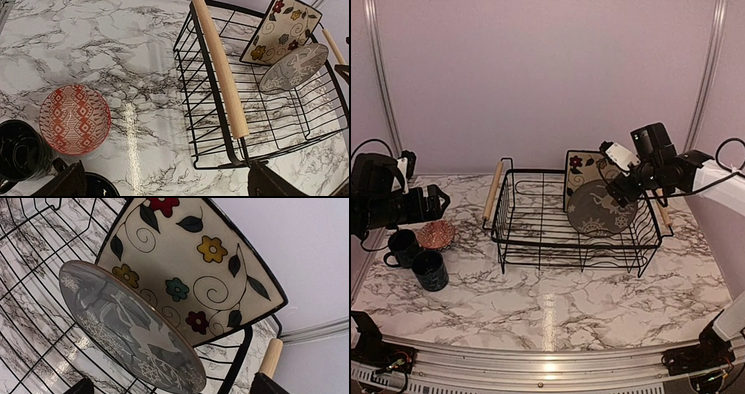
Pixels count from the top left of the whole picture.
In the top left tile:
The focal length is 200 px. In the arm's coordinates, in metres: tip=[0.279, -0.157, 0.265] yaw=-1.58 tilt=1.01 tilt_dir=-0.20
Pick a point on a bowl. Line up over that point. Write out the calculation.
Bowl: pixel (74, 119)
Where the gripper would land: (123, 179)
Error right in the picture: about -0.096 m
Error up in the picture: about 0.098 m
Picture right, in the arm's axes = (cos(yaw), sin(yaw)) = (cos(-1.58), sin(-1.58)) = (-0.009, -1.000)
Picture up, in the arm's axes = (-sin(yaw), cos(yaw)) = (1.000, -0.009)
Move = error right * picture right + error up * picture up = -0.096 * (-0.009, -1.000) + 0.098 * (1.000, -0.009) = (0.099, 0.095) m
Target = tip + move = (0.279, -0.157) + (0.099, 0.095) = (0.378, -0.062) m
Length of the move = sqrt(0.099^2 + 0.095^2) = 0.137 m
Lined up before the move (within 0.02 m)? 0.137 >= 0.02, so no
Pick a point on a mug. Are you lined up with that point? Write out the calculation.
Mug: pixel (16, 154)
Where the gripper would land: (123, 179)
Error right in the picture: about -0.191 m
Error up in the picture: about 0.013 m
Picture right, in the arm's axes = (cos(yaw), sin(yaw)) = (cos(-1.58), sin(-1.58)) = (-0.009, -1.000)
Picture up, in the arm's axes = (-sin(yaw), cos(yaw)) = (1.000, -0.009)
Move = error right * picture right + error up * picture up = -0.191 * (-0.009, -1.000) + 0.013 * (1.000, -0.009) = (0.015, 0.191) m
Target = tip + move = (0.279, -0.157) + (0.015, 0.191) = (0.294, 0.034) m
Length of the move = sqrt(0.015^2 + 0.191^2) = 0.192 m
Lined up (within 0.02 m)? 0.192 >= 0.02, so no
